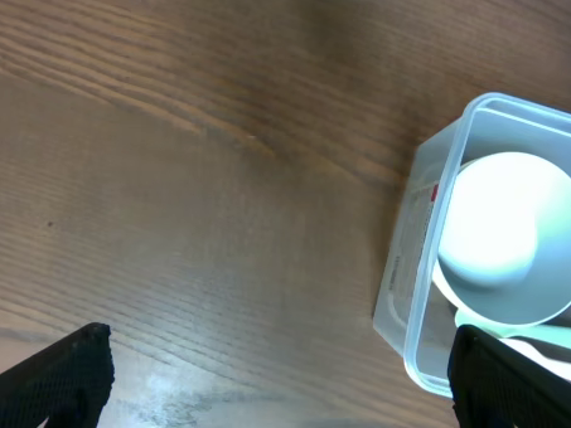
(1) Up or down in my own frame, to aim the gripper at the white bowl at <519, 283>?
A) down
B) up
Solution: A
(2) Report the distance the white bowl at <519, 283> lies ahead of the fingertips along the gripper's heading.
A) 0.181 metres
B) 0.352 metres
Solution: A
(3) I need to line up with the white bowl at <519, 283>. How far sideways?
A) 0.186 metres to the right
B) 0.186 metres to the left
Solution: A
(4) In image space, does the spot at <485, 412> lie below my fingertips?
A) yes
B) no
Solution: A
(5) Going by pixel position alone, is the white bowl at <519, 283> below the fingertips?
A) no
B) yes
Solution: A
